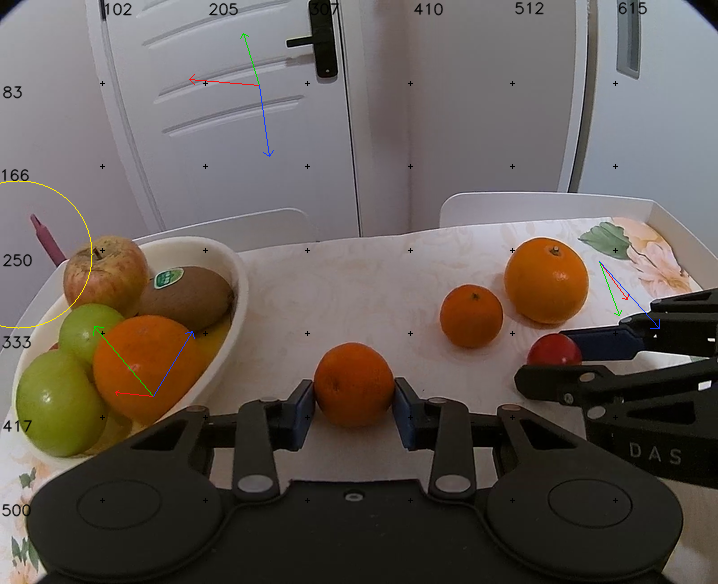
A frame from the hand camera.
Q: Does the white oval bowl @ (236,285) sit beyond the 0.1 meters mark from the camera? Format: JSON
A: {"answer": true}
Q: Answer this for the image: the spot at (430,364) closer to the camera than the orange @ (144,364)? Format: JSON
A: {"answer": false}
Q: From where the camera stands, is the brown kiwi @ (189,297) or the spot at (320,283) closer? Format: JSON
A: {"answer": "brown kiwi @ (189,297)"}
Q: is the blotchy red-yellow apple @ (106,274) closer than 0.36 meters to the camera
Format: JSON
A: {"answer": true}
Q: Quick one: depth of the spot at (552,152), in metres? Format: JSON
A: {"answer_m": 0.317}
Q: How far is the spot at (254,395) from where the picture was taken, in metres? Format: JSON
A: {"answer_m": 0.173}
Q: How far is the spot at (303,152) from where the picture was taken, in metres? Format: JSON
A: {"answer_m": 1.016}
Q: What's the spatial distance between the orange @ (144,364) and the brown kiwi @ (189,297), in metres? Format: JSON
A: {"answer_m": 0.062}
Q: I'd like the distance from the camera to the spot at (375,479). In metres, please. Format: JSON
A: {"answer_m": 0.137}
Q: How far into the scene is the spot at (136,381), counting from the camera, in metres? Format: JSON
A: {"answer_m": 0.126}
